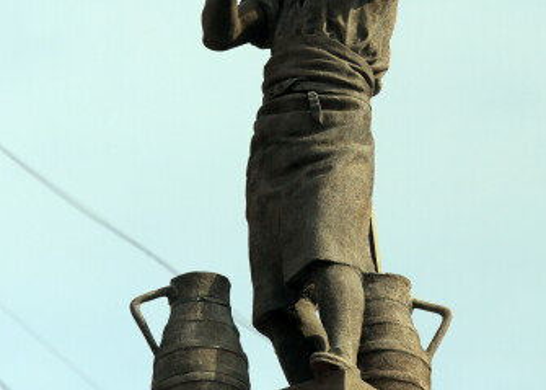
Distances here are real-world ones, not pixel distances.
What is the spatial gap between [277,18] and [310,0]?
0.32m

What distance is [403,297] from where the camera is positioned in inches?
730

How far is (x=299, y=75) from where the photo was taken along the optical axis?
18982mm

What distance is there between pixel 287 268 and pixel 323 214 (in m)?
0.30

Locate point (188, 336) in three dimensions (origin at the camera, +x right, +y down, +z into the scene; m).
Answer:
(-0.38, 0.64, 18.51)

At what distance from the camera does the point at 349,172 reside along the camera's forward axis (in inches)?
728

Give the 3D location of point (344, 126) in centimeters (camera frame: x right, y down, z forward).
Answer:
(33, -31, 1869)

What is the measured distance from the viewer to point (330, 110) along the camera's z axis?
18.7m

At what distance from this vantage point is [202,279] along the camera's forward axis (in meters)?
18.9

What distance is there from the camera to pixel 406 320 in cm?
1845

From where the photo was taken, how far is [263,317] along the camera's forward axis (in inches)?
728

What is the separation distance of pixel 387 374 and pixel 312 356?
2.56 ft

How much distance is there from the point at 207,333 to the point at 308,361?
1.58 ft

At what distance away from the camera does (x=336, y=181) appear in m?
18.4

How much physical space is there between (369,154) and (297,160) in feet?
1.31

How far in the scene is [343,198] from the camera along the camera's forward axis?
60.2 ft

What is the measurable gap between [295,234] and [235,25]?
1628 millimetres

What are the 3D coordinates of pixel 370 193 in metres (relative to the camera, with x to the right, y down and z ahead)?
(0.45, -0.01, 18.73)
